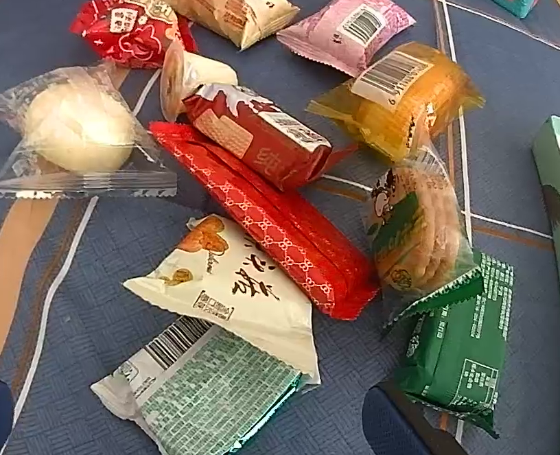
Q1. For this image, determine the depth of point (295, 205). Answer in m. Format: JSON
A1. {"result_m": 0.189}

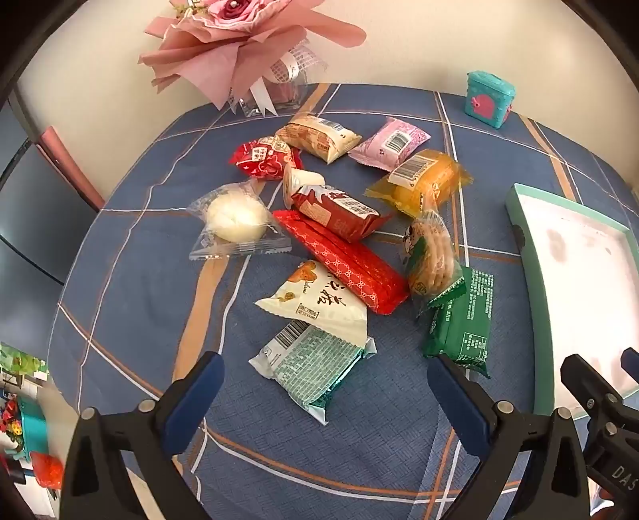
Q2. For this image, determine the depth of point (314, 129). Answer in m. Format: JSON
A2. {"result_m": 0.246}

